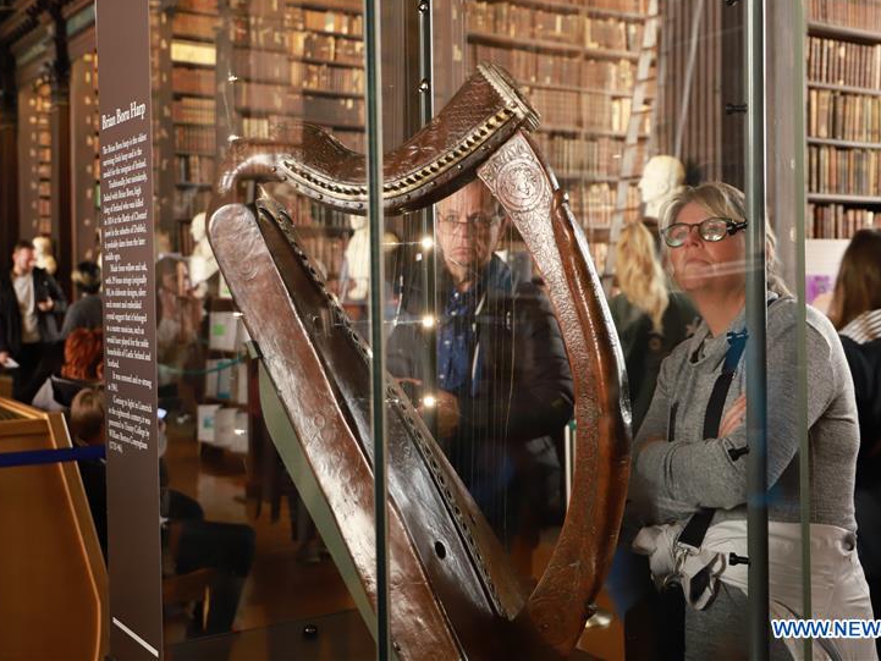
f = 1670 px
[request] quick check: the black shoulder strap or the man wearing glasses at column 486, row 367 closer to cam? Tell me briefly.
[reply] The closer one is the black shoulder strap.
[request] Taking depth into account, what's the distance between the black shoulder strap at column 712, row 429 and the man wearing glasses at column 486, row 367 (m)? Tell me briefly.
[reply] That's roughly 0.77 metres.
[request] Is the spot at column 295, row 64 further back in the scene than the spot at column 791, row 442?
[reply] Yep
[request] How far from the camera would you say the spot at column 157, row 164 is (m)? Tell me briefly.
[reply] It's 4.70 metres away.
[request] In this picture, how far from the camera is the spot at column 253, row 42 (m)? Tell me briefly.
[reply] Its depth is about 4.41 metres.
